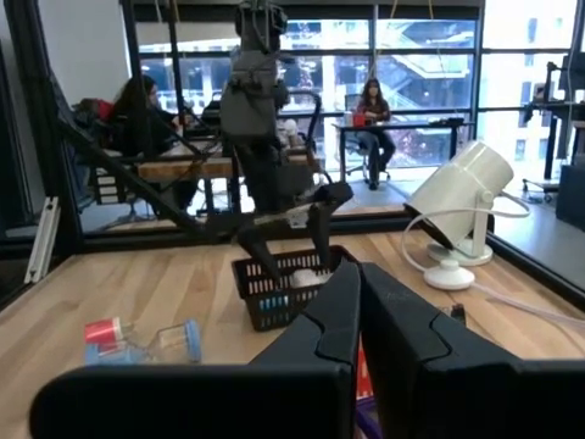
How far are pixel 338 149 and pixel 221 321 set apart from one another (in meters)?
3.880

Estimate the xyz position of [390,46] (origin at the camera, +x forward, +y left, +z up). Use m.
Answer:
(4.230, -1.074, 1.883)

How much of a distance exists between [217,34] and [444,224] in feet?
13.931

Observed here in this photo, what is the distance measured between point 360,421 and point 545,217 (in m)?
3.796

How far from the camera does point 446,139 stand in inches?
171.66

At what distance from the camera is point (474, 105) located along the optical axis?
171.63 inches

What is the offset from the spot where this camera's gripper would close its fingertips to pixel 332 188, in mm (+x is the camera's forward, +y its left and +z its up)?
(397, -31, 57)

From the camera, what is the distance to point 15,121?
3517mm

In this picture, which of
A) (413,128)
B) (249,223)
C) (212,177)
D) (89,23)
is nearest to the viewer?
(249,223)

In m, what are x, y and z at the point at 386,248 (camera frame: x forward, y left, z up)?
(0.684, -0.166, -0.050)

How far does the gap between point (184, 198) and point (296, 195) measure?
1476mm

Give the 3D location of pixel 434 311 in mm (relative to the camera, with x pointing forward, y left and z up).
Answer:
(74, -27, -18)

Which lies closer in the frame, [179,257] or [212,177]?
[179,257]

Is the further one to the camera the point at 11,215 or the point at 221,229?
the point at 11,215

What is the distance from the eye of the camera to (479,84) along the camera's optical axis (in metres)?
4.302

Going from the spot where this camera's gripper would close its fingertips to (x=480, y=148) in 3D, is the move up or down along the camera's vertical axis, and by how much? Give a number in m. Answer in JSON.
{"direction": "up", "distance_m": 0.130}

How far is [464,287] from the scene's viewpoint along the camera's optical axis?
0.518m

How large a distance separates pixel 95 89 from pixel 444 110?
3.526 meters

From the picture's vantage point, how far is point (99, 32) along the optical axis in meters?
3.477

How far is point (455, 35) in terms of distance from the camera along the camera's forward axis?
4.218m

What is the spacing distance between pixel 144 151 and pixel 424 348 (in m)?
2.007

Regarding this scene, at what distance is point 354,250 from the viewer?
68.0 cm

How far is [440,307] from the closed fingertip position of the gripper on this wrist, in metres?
0.419

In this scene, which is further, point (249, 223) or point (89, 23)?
point (89, 23)

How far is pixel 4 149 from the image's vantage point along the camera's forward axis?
354.9 cm

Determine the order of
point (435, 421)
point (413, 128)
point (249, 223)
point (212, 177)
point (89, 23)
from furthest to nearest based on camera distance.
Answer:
1. point (413, 128)
2. point (89, 23)
3. point (212, 177)
4. point (249, 223)
5. point (435, 421)

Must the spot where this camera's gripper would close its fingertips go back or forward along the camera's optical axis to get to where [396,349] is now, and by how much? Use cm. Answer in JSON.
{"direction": "back", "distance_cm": 3.7}
